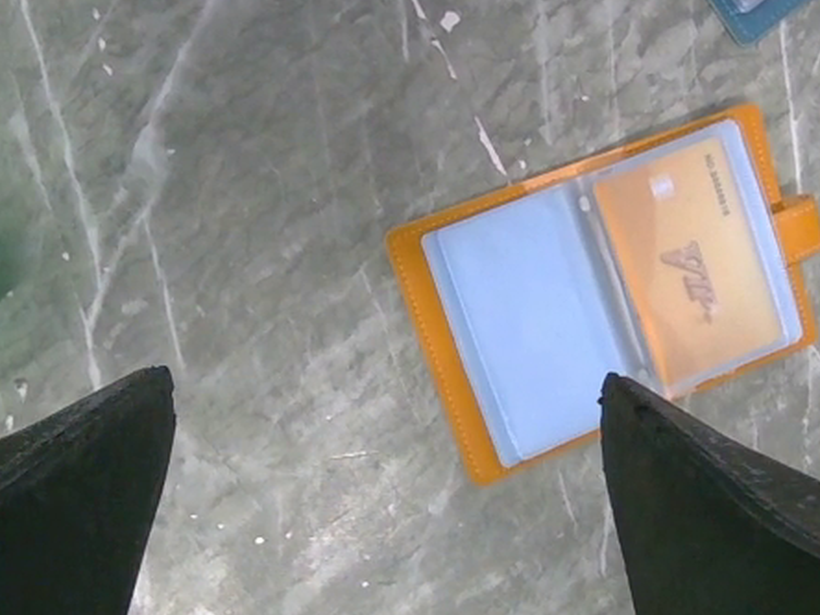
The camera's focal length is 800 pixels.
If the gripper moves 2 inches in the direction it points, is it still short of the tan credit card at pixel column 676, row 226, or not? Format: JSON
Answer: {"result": true}
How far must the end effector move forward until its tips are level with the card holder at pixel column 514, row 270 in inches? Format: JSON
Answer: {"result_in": 4.6}
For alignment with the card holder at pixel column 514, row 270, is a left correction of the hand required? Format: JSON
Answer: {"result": false}
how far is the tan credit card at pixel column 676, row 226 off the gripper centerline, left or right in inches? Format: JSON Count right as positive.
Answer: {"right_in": 4.1}
